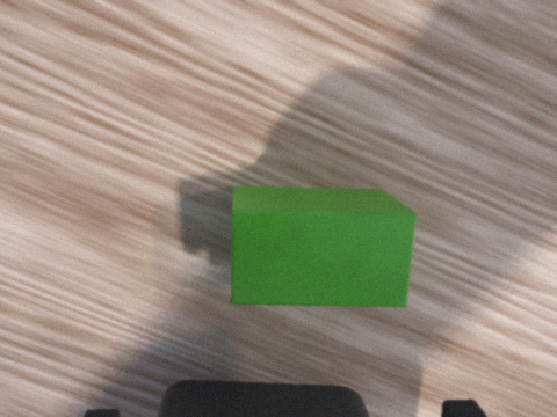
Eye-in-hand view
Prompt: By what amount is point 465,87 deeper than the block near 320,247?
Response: Along the optical axis, point 465,87 is offset behind the block near 320,247 by 3.7 cm.

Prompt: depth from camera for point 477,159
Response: Measured from the camera, point 477,159 is 21.9 cm away.

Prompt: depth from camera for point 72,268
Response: In camera coordinates, point 72,268 has a depth of 21.7 cm.

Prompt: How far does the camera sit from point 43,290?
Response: The depth of point 43,290 is 21.8 cm.

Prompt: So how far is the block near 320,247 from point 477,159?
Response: From the block near 320,247 to point 477,159 it is 9.1 cm.

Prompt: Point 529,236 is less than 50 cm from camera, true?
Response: yep

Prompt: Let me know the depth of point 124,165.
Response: The camera sees point 124,165 at a depth of 20.8 cm.

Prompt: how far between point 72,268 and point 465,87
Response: The Euclidean distance from point 72,268 to point 465,87 measures 18.9 cm.

